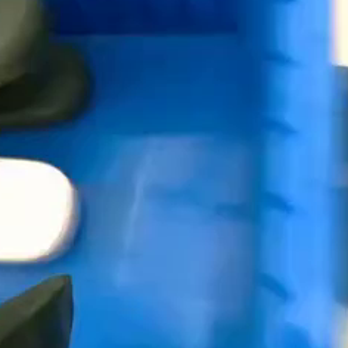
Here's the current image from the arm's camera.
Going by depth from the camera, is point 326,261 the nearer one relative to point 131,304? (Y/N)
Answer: Y
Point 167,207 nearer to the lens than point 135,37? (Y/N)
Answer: Y
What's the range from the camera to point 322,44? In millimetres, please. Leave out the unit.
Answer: 200
